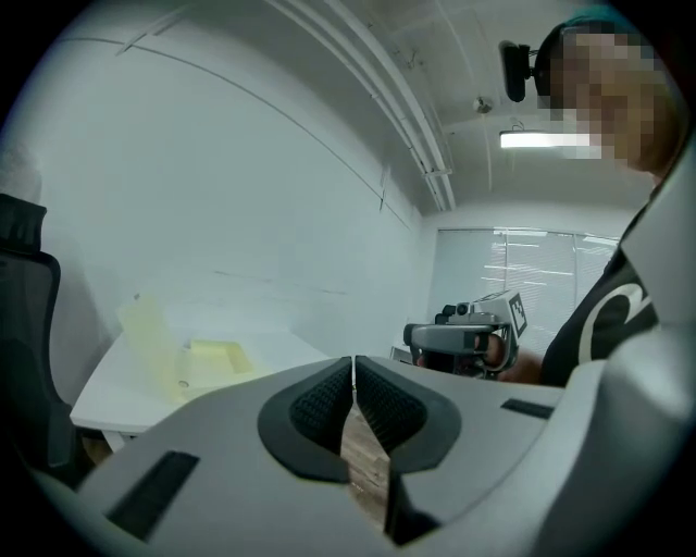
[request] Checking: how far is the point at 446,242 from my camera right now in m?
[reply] 2.43
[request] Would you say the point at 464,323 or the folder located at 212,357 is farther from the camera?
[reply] folder located at 212,357
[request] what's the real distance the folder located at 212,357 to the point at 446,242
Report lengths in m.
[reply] 2.99
